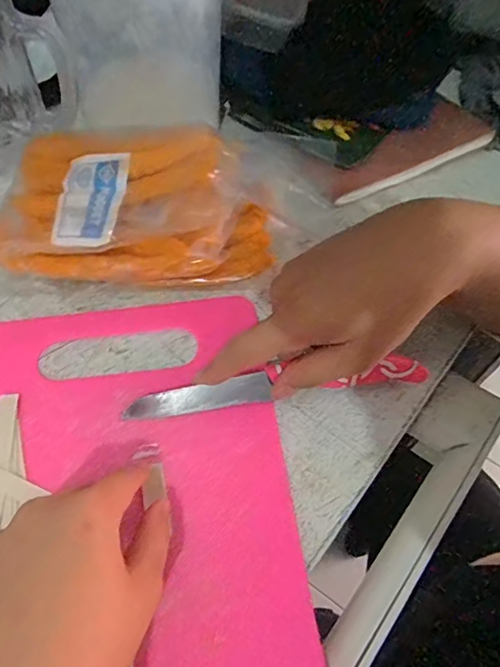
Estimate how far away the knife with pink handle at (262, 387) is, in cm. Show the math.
Edge pixels: (126, 408), (424, 367)
Physical size ≈ 18.5 cm
Apparent size = √((424 − 126)² + (408 − 367)²) = 301 px
Focal length ≈ 480 px
Depth = focal length × physical size / apparent size = 480 × 18.5 / 301 = 29.5 cm
